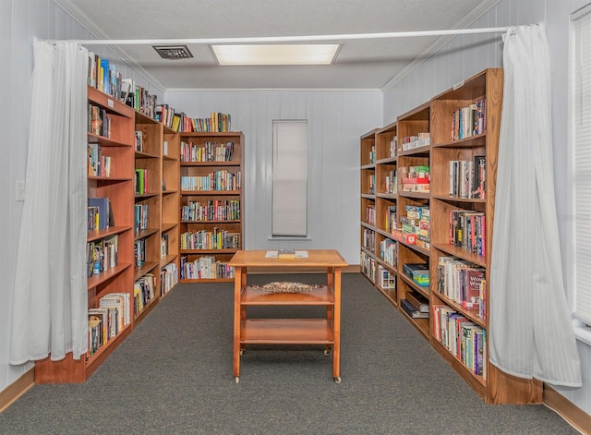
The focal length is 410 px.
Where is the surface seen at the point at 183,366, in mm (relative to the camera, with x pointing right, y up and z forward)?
(-805, -1067, 2945)

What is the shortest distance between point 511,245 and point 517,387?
88 cm

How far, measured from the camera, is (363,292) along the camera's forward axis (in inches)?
196

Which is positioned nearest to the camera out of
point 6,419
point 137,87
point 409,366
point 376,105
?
point 6,419

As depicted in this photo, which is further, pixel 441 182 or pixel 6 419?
pixel 441 182

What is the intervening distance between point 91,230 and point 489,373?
2945mm

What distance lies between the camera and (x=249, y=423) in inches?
87.1

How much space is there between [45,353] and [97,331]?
532mm

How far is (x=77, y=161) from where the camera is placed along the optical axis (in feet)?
8.32

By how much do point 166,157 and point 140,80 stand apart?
100 cm

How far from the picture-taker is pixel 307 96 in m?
6.07

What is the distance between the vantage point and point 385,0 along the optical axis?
316cm

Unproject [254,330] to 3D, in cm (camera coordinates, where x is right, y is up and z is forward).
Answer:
(-28, -78, 284)

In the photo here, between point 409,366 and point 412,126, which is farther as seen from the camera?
point 412,126

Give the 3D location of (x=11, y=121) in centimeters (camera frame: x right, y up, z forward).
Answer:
(-167, 56, 241)

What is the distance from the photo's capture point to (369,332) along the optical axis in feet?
12.0

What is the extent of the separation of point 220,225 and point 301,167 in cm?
147

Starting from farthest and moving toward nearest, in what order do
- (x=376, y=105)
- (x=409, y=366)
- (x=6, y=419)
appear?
(x=376, y=105) → (x=409, y=366) → (x=6, y=419)

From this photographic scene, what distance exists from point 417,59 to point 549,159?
111 inches

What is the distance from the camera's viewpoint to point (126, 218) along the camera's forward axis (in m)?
3.67

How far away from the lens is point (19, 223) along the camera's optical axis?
2.49 meters

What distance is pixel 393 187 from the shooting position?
15.6 feet

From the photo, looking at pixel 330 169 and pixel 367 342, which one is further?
pixel 330 169
